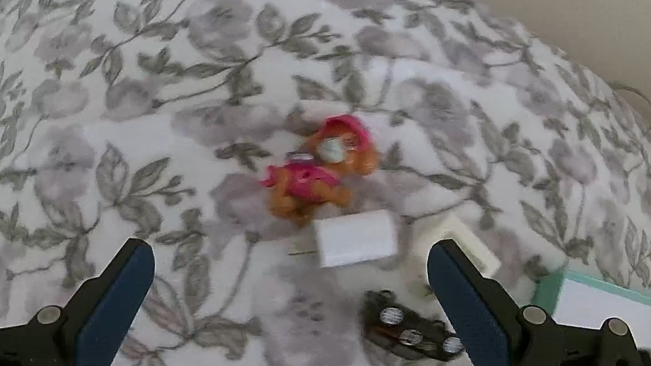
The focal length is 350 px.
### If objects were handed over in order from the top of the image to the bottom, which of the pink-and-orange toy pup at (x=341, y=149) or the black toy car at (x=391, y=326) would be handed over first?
the pink-and-orange toy pup

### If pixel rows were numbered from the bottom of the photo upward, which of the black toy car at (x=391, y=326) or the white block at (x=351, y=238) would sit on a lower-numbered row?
the black toy car

